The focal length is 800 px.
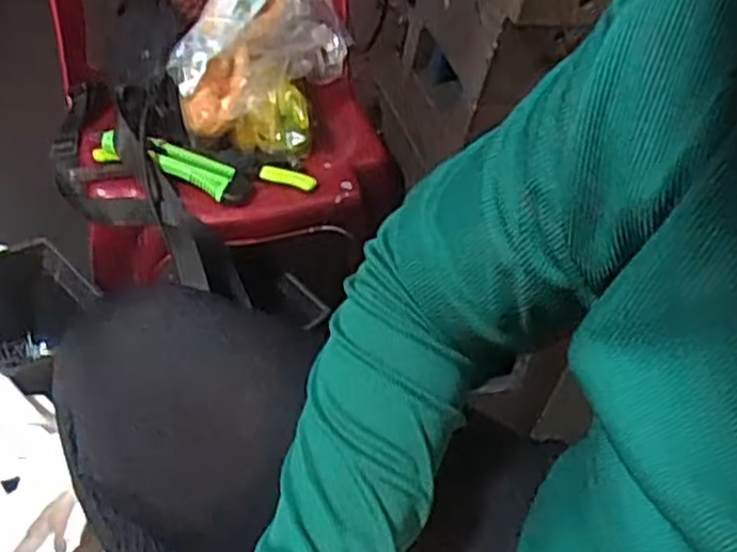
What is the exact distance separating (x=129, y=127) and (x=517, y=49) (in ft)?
1.15

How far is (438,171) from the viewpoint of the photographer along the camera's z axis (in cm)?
40.4

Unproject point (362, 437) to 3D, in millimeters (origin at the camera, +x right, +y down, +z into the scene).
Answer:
(-3, 79, 388)

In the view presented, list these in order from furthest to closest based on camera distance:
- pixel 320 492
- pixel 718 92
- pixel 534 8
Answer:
1. pixel 534 8
2. pixel 320 492
3. pixel 718 92

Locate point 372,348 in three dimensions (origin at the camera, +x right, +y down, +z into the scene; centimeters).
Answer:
(0.2, 3.7, 40.1)

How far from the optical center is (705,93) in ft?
0.80

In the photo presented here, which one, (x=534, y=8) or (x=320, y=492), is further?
(x=534, y=8)

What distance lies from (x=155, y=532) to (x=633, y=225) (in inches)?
14.27

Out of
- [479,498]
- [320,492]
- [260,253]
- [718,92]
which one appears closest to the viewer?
[718,92]

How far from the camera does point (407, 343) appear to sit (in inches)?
15.53

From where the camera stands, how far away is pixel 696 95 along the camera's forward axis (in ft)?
0.81

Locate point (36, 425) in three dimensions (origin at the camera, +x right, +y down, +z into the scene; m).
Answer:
(-0.255, 0.115, 0.590)

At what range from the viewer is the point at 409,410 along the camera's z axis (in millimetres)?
398

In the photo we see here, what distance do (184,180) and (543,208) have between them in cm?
47.4

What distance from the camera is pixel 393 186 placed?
2.602ft

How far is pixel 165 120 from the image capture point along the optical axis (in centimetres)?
74.7

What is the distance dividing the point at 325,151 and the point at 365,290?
434mm

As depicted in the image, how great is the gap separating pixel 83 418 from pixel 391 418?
0.694 feet

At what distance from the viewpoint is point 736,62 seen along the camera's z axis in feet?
0.78

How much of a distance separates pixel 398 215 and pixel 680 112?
187mm

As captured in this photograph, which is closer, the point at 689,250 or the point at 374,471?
the point at 689,250

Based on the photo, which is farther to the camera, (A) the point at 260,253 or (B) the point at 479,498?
(A) the point at 260,253

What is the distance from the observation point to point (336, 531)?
0.37 metres
